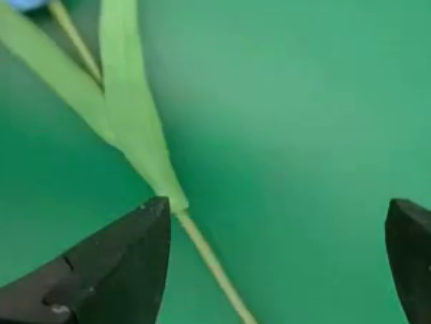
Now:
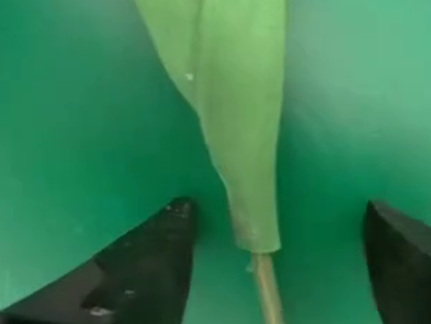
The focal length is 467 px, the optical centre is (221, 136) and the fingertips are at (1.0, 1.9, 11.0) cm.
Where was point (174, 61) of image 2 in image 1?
[102, 127]
